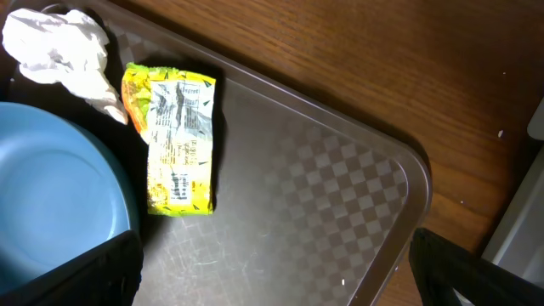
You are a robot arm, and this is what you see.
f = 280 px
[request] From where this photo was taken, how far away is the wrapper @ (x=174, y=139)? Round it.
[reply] Close to 22 centimetres.
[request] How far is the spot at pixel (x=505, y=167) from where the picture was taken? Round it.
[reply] It's about 25 centimetres away.
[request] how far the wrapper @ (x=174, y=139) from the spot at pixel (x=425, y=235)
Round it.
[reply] About 19 centimetres, straight-line.
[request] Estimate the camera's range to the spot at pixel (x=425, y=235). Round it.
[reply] That's 9 centimetres.
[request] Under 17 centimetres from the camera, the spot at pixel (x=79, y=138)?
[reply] no
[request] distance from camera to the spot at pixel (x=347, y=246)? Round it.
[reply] 26 centimetres or so.
